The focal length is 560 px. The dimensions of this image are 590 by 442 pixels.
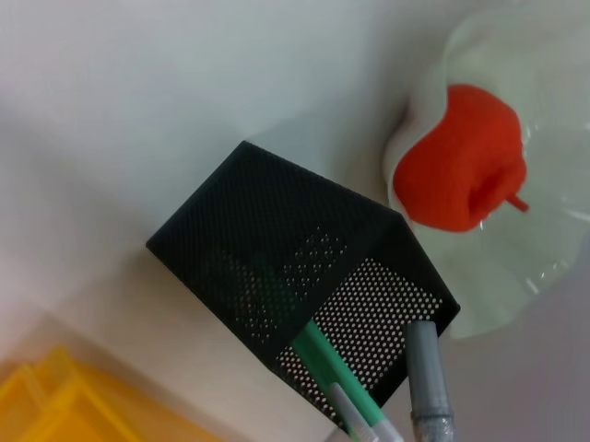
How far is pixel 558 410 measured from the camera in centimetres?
35.8

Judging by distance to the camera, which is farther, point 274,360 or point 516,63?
point 516,63

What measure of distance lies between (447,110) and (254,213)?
131 mm

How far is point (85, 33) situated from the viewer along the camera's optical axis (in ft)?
0.71

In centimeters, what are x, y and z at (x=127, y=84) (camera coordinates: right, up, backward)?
(-7.2, 5.7, -23.4)

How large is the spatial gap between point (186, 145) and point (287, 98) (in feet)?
0.19

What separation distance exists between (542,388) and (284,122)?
0.808 ft

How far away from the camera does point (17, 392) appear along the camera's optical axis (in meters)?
0.22

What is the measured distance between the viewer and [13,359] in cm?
24.7

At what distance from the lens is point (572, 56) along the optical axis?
0.35 metres

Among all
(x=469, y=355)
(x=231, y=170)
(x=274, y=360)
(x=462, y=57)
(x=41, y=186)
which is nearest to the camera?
(x=274, y=360)

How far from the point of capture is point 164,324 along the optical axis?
0.944 feet

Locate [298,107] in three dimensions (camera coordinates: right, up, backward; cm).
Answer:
(-0.1, 5.9, -28.8)

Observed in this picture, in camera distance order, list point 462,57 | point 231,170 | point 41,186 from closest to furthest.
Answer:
point 41,186
point 231,170
point 462,57

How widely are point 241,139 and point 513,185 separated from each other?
0.496 feet

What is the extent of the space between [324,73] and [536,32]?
0.14 meters

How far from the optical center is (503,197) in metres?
0.31

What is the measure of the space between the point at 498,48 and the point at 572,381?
0.713 ft

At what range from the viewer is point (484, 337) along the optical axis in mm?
408

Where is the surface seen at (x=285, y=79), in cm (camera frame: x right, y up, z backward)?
(-0.8, 7.1, -27.8)

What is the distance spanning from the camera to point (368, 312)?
0.850 ft

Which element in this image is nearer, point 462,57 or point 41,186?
point 41,186

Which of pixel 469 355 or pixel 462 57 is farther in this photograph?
pixel 469 355
